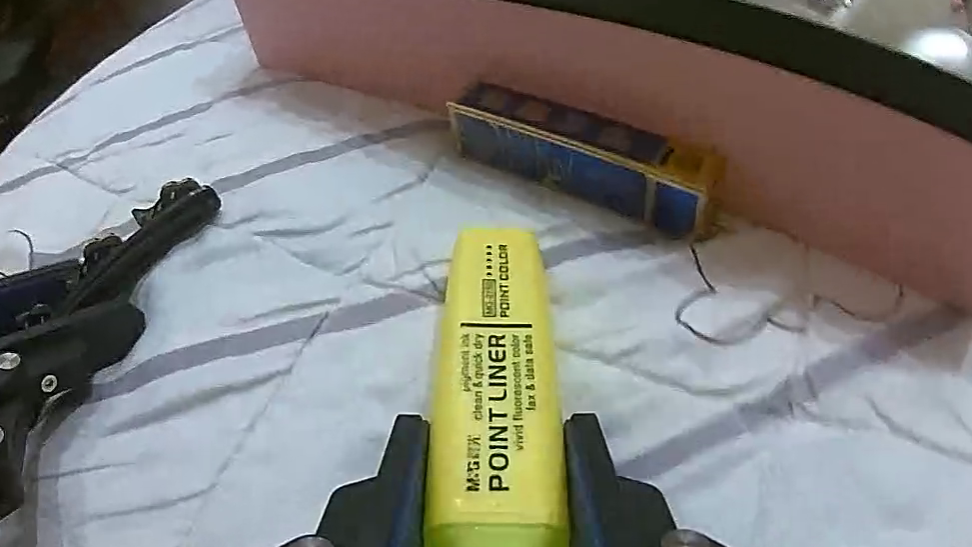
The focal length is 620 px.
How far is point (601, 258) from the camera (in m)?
0.150
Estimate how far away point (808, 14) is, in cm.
21.6
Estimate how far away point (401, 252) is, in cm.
15.9
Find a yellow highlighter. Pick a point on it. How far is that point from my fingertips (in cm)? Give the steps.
Where the fingertips would meet: pixel (496, 452), depth ≈ 12.9 cm
Yellow highlighter: pixel (497, 396), depth ≈ 11.6 cm
Forward = object depth − fingertip depth = 11.6 − 12.9 = -1.3 cm
Right of the fingertips ≈ 0.0 cm
Down from the fingertips ≈ -1.5 cm
Straight-line distance = √(forward² + right² + down²) = √((-1.3)² + 0.0² + (-1.5)²) = 2.0 cm
